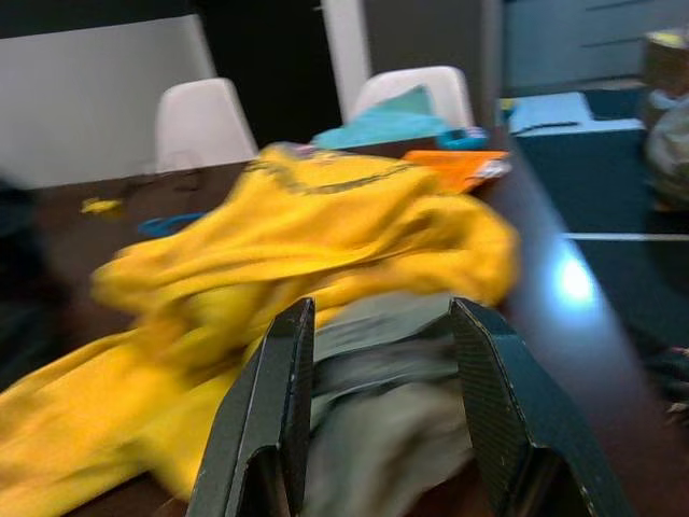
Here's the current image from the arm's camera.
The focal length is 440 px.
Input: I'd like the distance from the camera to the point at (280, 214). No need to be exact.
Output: 333 millimeters
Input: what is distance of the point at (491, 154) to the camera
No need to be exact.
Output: 596 millimeters
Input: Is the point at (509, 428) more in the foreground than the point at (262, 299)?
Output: Yes
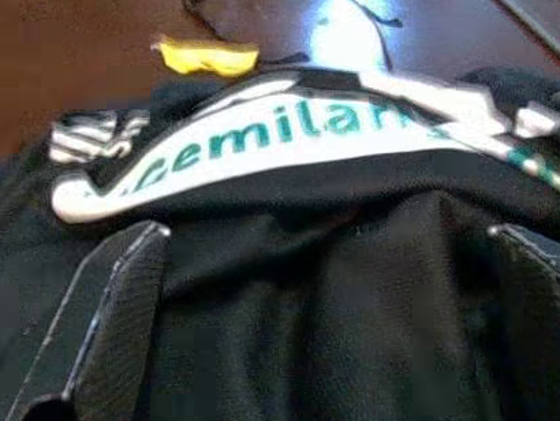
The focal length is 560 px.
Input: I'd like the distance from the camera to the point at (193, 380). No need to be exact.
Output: 97 millimeters
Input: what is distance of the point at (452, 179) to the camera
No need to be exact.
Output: 112 millimeters
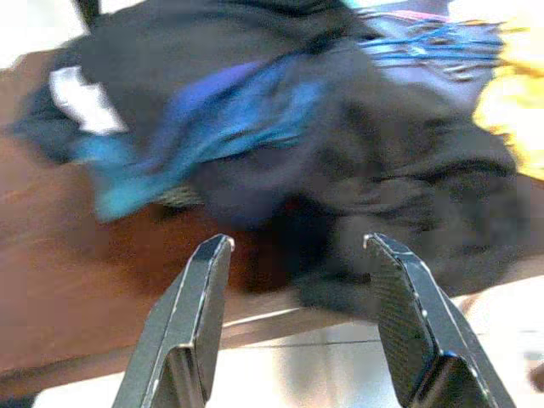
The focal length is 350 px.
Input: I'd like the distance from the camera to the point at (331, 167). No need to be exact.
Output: 245 millimeters
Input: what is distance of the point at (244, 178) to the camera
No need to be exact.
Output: 230 millimeters
